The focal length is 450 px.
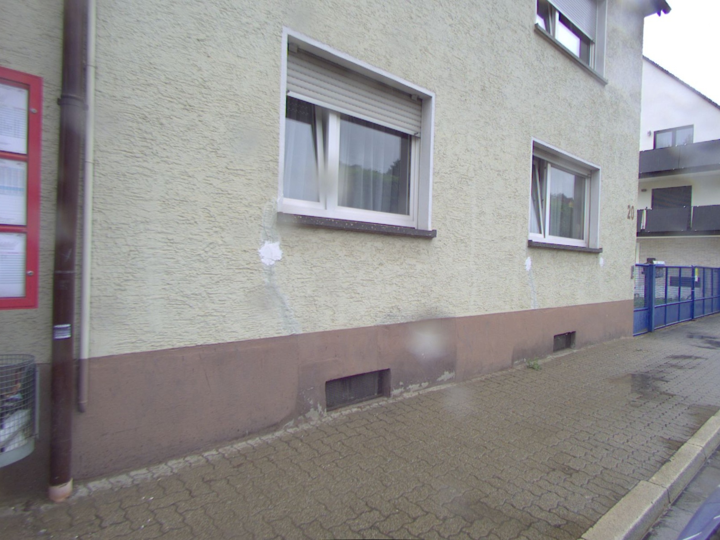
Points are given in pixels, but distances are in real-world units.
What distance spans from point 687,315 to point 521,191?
942 centimetres

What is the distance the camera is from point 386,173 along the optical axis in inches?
194

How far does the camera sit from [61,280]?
248 cm

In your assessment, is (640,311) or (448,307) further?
(640,311)

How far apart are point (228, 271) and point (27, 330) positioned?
1193 mm

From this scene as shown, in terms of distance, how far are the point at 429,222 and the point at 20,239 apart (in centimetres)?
345

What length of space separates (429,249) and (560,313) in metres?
3.12

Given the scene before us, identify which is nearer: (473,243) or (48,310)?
(48,310)

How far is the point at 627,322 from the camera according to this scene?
853cm

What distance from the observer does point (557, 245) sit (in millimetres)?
6430

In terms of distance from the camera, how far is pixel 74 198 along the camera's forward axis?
2509 millimetres

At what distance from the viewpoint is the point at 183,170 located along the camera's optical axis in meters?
3.02

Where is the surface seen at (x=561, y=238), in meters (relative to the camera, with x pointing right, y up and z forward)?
(3.27, 0.49, 7.13)

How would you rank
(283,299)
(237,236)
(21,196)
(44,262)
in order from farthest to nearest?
(283,299) > (237,236) > (44,262) > (21,196)

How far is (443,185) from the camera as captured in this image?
15.8 feet

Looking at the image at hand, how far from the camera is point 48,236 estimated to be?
2555mm

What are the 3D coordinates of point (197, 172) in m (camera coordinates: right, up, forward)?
(-1.11, 0.65, 3.11)

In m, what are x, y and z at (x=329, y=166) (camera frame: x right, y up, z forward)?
(-0.27, 0.91, 4.08)

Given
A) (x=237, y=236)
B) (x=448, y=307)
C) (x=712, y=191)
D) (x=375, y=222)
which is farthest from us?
(x=712, y=191)

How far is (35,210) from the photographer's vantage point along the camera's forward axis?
2.51 metres

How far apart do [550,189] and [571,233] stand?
5.57ft

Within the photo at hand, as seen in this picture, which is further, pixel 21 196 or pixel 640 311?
pixel 640 311

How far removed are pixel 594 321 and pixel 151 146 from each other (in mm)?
7229
